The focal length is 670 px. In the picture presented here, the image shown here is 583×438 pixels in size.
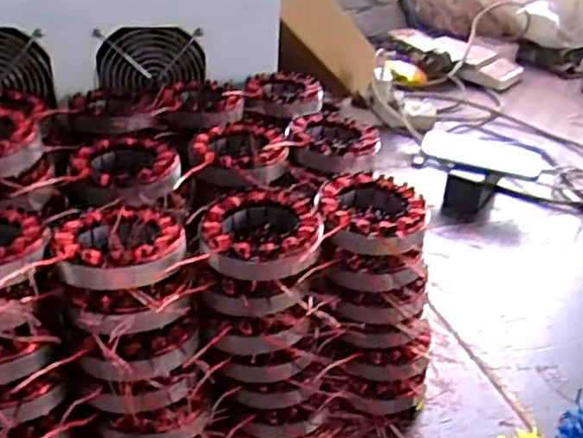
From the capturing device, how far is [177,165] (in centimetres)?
58.0

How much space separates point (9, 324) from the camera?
440 mm

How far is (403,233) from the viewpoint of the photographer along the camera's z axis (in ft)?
1.594

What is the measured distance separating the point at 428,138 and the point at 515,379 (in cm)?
46.1

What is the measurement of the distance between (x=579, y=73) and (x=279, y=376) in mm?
1314

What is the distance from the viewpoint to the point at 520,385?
1.987 ft

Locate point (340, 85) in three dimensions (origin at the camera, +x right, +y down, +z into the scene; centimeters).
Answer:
(8.8, -23.0, 117.5)

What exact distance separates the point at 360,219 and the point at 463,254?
15.34 inches

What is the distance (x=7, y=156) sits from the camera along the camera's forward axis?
0.520 m

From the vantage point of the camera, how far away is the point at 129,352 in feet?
1.488

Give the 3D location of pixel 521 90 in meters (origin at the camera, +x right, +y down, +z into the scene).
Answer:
(0.503, -0.279, 1.441)

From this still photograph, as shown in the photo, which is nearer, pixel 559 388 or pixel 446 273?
pixel 559 388

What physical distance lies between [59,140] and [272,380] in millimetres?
356

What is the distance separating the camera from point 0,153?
0.515 m

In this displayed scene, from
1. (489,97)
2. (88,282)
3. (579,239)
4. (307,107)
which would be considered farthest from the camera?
(489,97)

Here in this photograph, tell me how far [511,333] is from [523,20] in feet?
3.724

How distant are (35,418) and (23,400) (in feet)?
0.053

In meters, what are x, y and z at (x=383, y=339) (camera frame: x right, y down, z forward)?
(0.077, 0.101, 0.548)

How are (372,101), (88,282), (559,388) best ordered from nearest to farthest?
(88,282), (559,388), (372,101)

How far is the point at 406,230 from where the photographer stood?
1.606 feet

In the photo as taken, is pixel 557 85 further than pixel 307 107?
Yes

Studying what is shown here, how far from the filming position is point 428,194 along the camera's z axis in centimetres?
97.8
